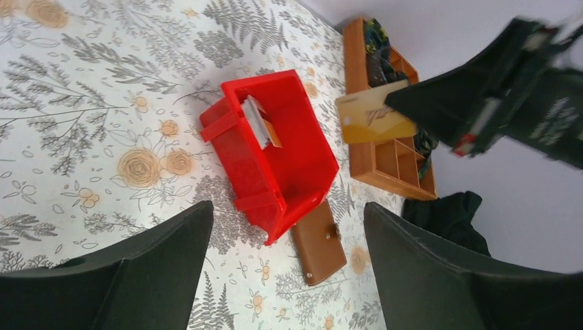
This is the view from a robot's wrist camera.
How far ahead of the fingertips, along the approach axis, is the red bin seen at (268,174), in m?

0.104 m

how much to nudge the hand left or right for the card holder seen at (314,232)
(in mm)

right by 32 mm

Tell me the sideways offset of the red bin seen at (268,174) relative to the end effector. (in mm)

left by 23 mm

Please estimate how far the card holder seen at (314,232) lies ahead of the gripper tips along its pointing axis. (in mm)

117 mm

